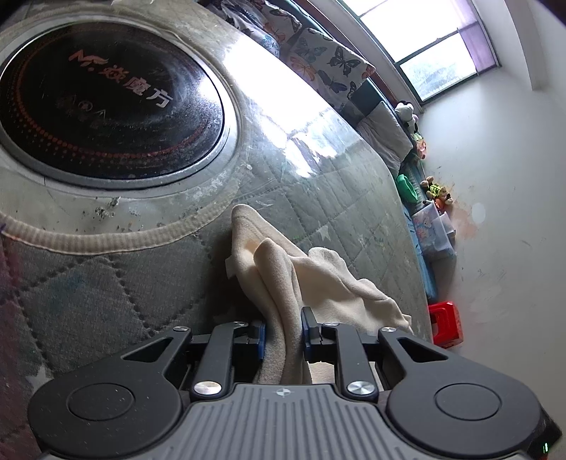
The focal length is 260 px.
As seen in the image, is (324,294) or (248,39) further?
(248,39)

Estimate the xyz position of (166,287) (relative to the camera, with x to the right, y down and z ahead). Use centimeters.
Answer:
(-6.6, 2.0, 13.2)

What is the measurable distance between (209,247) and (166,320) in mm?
57

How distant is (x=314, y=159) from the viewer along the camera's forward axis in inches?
12.93

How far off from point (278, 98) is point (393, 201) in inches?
13.76

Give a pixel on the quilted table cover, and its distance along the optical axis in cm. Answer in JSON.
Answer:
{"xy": [106, 294], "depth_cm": 10.5}

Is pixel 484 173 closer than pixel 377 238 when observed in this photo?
No

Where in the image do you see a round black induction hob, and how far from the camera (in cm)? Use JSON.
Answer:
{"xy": [106, 103], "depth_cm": 13.6}

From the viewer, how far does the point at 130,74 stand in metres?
0.159

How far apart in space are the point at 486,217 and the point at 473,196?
24.9 cm

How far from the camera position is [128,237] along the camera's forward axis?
0.125 m

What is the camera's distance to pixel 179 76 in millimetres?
204

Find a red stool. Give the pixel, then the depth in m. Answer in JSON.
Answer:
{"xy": [446, 322], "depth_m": 1.446}

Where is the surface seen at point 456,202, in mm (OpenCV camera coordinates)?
(1541, -425, 1969)

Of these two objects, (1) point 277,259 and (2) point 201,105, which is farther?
(2) point 201,105

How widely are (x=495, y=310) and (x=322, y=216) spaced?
1.960 metres

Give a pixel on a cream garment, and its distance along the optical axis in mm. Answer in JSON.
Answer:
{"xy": [283, 269], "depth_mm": 138}

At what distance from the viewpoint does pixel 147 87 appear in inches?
6.68

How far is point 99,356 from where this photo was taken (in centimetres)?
9.0

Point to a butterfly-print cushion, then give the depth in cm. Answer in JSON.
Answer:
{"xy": [325, 60], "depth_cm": 147.3}

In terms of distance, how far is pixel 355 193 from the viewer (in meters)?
0.393

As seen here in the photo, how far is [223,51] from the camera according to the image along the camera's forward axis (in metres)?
0.282
